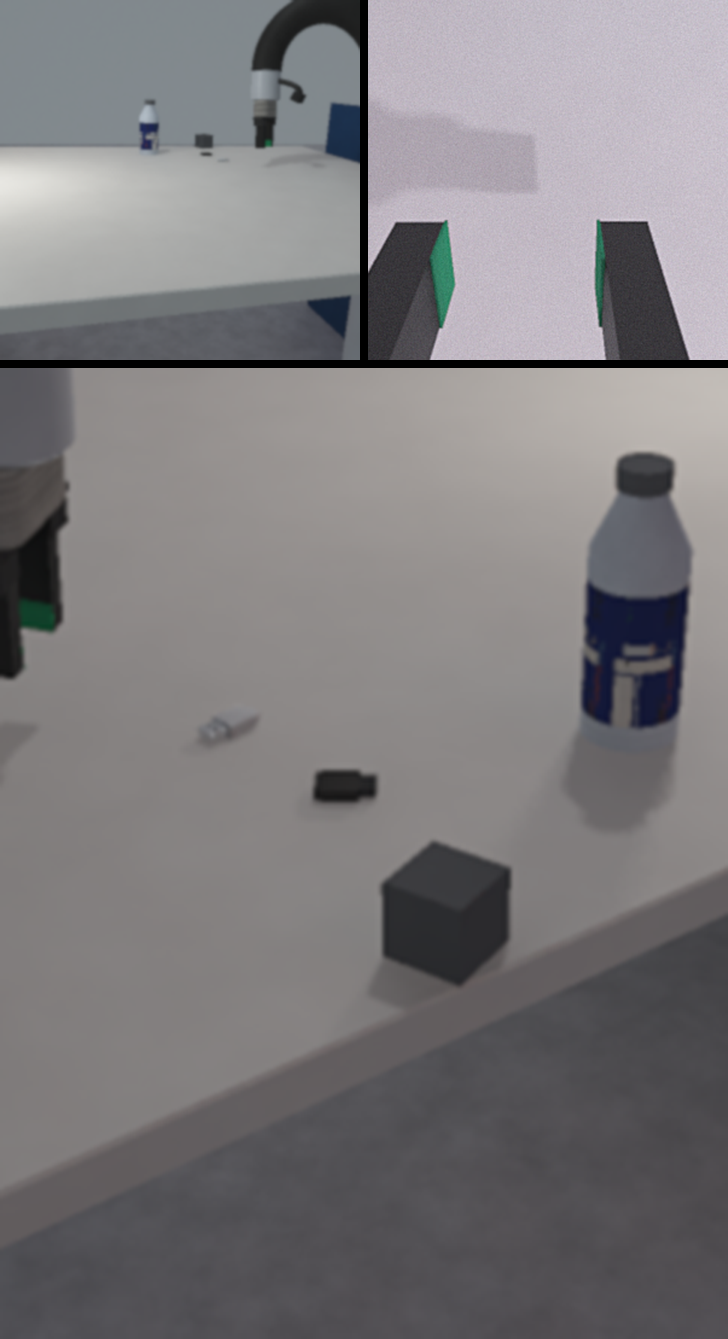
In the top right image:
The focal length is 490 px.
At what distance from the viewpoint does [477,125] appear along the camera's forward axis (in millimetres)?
177

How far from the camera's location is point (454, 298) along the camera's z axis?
0.206 metres

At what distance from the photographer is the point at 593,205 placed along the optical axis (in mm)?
190

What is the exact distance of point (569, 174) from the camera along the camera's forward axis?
18.5 cm

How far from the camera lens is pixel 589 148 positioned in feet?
0.593

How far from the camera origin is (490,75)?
0.170 m

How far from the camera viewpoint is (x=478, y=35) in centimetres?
16.5

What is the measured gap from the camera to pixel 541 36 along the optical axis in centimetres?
16.5
